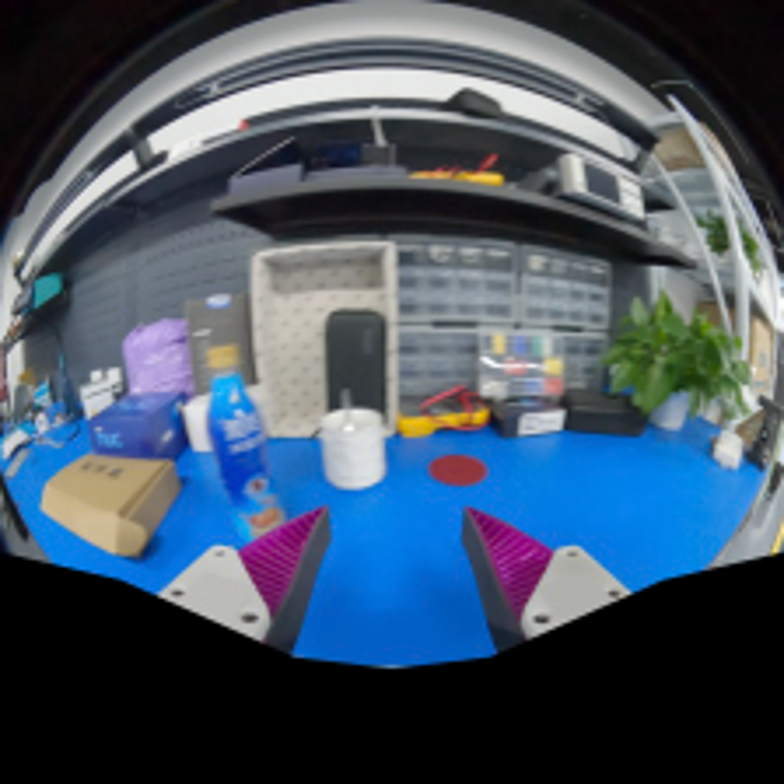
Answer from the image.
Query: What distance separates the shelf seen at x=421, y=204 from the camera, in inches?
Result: It's about 20.4 inches away.
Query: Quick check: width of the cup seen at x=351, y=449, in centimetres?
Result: Somewhere near 8.4 centimetres.
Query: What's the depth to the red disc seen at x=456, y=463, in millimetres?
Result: Roughly 468 millimetres.
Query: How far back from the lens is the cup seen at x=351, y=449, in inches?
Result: That's 15.2 inches.
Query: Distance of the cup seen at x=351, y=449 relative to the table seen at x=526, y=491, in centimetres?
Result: 25.3 centimetres or so.
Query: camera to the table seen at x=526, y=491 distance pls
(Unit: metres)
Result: Estimated at 0.390 metres.
